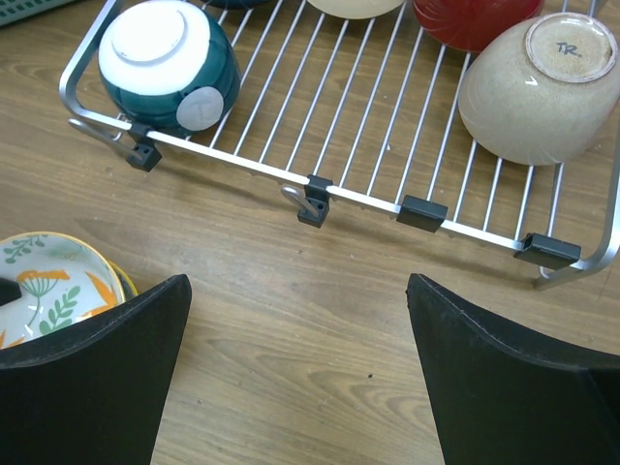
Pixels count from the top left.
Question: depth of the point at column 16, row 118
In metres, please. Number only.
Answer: 0.405

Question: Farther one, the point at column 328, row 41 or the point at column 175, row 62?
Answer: point at column 328, row 41

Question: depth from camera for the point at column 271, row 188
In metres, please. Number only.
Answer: 0.361

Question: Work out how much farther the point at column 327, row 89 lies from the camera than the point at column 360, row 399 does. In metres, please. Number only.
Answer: 0.087

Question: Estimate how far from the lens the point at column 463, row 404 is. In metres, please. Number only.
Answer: 0.095

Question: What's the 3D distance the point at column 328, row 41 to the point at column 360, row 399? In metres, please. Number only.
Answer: 0.356

